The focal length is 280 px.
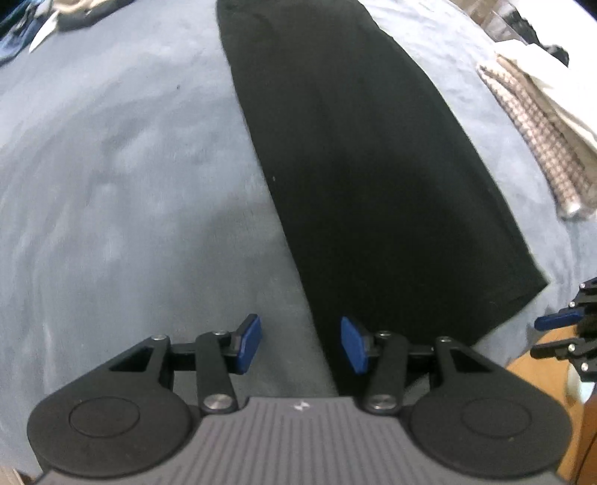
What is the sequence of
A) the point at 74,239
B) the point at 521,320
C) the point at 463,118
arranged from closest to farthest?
the point at 74,239 → the point at 521,320 → the point at 463,118

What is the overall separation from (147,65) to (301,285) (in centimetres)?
27.1

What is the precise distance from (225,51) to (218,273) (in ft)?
0.759

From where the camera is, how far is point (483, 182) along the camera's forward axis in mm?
215

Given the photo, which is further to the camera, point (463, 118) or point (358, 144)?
point (463, 118)

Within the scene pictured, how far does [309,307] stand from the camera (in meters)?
0.167

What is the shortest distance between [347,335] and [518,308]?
188 mm

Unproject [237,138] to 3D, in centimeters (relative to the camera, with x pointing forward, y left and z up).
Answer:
(19.4, 4.8, 8.8)

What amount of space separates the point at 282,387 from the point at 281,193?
12.5cm

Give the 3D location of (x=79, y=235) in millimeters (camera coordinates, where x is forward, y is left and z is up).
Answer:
(151, 157, 14)

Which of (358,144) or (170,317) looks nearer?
(170,317)

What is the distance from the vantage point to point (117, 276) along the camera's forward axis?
0.150 meters

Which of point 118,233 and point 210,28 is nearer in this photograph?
point 118,233

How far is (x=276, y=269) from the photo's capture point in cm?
17.1

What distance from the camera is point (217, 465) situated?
3.7 cm

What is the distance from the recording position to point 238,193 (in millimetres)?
181

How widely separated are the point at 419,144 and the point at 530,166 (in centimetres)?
21.1

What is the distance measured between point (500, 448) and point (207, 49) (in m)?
0.350

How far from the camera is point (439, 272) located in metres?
0.182

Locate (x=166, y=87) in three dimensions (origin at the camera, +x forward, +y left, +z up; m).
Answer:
(0.199, 0.124, 0.155)

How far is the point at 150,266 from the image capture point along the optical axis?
0.513ft

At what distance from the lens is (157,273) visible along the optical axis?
0.156m

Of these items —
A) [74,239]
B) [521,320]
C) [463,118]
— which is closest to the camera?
[74,239]
